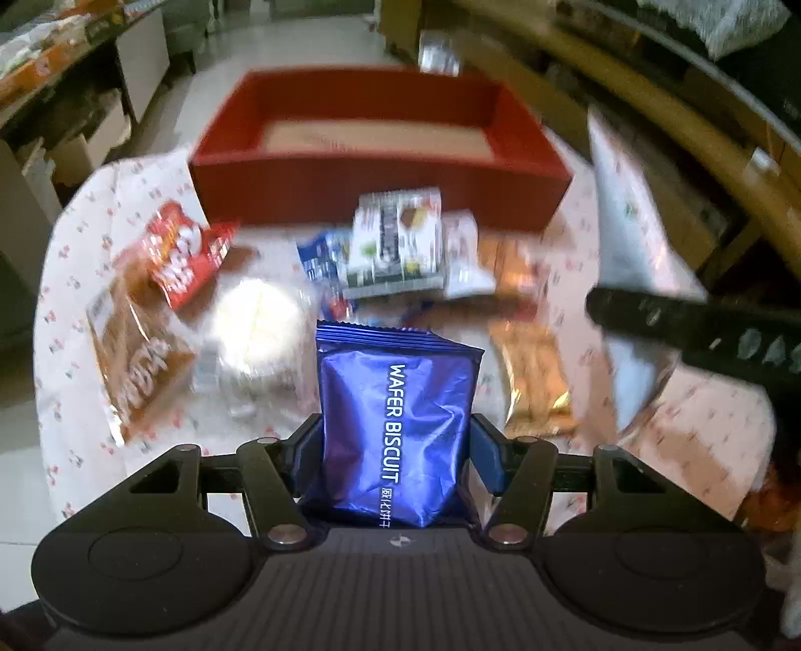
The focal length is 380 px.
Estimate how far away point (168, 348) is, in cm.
17.7
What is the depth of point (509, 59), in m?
0.51
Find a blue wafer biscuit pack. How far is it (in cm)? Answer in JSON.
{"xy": [396, 392], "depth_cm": 13.2}
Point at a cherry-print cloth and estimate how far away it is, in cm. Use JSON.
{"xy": [707, 437], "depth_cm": 22.5}
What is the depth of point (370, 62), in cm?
119.7
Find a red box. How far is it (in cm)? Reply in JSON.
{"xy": [299, 141], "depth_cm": 33.6}
